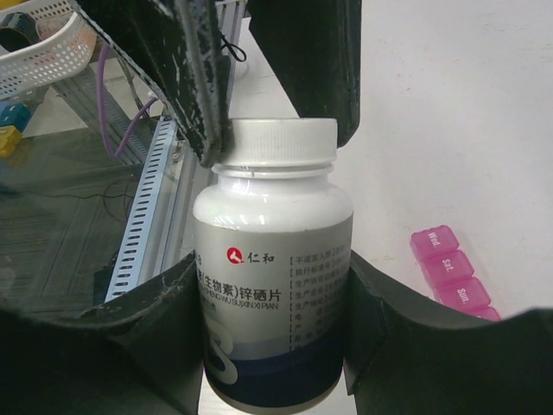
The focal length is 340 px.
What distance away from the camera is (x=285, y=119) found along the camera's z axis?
0.087m

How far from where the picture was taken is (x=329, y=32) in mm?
95

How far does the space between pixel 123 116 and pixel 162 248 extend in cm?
36.3

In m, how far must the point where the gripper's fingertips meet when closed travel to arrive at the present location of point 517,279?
0.288

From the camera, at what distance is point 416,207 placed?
0.379 meters

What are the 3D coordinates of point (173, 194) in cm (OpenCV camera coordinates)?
(-14.7, -2.2, 47.2)

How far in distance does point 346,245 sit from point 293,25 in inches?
2.68

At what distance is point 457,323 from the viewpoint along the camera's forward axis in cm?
6.2

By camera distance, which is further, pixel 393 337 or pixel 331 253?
pixel 331 253

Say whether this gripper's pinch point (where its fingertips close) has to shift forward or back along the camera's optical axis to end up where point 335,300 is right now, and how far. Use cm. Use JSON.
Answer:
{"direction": "back", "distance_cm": 4.8}

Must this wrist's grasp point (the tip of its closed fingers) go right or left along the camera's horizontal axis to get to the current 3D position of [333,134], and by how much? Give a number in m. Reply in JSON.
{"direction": "right", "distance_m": 0.017}

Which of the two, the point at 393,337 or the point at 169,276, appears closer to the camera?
the point at 393,337

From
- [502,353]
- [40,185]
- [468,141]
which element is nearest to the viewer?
[502,353]

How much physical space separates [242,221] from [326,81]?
0.051 m

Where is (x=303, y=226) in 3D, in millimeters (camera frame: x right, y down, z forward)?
(7, 4, 88)

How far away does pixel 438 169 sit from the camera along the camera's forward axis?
0.400 m

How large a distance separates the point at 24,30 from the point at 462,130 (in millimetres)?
825

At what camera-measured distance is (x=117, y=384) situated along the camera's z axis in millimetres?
62

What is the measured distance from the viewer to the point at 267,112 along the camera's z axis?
515 millimetres

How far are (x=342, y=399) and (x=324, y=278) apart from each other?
25.1 cm

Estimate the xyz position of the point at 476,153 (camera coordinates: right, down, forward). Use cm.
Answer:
(23.9, -6.8, 40.1)

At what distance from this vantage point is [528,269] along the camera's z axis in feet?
1.051

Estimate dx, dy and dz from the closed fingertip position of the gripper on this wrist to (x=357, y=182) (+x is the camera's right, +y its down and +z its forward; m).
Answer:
(0.099, -0.051, 0.264)

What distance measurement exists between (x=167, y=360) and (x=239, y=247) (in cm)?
3.3

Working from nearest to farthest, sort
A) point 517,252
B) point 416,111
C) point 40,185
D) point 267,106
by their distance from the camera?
point 517,252 → point 416,111 → point 267,106 → point 40,185

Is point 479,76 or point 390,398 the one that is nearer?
point 390,398

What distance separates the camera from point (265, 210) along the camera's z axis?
0.290 feet
